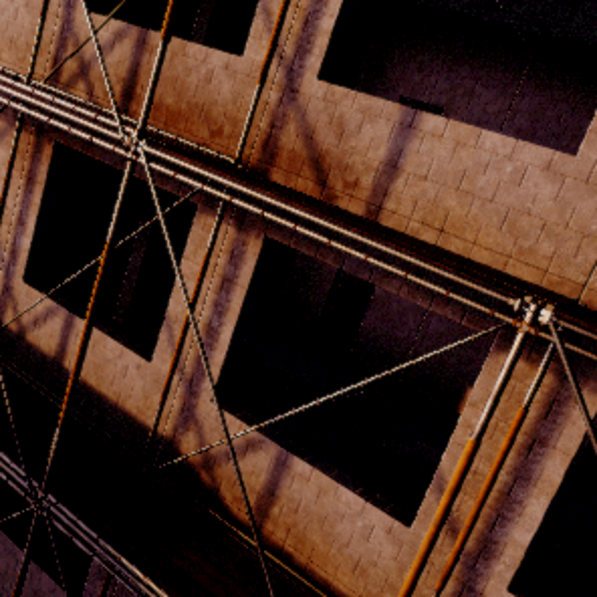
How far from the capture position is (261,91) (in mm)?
7351

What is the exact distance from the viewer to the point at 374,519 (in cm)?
685

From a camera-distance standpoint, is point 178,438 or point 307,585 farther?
point 178,438

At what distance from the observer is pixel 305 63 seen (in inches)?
287

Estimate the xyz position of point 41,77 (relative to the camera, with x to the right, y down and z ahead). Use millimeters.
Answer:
(-3739, -3190, 9693)

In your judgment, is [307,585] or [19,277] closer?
[307,585]

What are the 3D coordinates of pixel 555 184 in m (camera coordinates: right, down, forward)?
(2.34, -1.02, 5.89)

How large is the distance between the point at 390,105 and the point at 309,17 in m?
1.47

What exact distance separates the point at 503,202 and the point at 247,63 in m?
3.51

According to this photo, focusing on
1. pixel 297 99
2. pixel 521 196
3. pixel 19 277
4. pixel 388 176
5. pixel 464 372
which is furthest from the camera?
pixel 464 372

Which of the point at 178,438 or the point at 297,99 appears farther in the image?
the point at 178,438

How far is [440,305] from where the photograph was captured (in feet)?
21.2

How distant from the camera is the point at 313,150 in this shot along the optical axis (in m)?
7.25

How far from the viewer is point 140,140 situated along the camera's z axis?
20.5 ft

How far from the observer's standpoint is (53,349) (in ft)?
31.6

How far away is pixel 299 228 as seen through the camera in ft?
17.4

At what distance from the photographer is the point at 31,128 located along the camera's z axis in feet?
32.2

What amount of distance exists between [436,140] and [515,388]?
256 cm

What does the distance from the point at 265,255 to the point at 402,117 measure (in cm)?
224

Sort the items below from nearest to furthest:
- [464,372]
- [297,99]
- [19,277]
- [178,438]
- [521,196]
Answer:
[521,196]
[297,99]
[178,438]
[19,277]
[464,372]

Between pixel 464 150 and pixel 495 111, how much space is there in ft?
28.2

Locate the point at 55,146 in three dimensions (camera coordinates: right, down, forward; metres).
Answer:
(-3.52, -2.18, 9.60)

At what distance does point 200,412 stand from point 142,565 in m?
2.10
